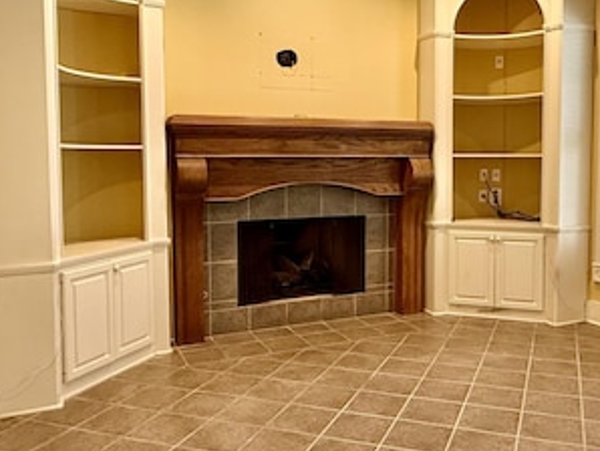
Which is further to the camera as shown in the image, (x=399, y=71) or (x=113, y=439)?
(x=399, y=71)

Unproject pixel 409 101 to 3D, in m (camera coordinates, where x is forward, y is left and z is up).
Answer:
(4.93, -0.96, 1.07)

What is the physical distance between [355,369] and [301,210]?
1.40m

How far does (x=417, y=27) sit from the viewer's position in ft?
16.0

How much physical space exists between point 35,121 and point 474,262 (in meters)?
3.29

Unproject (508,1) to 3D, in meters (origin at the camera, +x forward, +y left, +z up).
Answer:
(4.92, -1.84, 1.98)

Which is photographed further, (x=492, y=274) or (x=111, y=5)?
(x=492, y=274)

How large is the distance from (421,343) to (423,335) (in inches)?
7.4

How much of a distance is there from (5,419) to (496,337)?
3112 mm

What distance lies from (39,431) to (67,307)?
0.64m

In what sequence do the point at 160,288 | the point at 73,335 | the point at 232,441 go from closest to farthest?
1. the point at 232,441
2. the point at 73,335
3. the point at 160,288

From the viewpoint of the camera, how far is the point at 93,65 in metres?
3.94

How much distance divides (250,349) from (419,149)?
2024mm

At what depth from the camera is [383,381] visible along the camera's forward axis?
3.52m

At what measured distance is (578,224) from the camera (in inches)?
175

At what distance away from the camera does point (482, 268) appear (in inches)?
185

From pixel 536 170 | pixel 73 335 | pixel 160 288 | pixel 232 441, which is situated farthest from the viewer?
pixel 536 170

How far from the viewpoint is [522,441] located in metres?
2.74

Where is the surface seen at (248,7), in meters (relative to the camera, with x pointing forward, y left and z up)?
(4.41, 0.37, 1.65)

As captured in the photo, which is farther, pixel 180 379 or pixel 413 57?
pixel 413 57

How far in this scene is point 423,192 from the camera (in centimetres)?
475

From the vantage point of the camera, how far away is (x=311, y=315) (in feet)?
15.6

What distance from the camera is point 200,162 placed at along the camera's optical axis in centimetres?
407
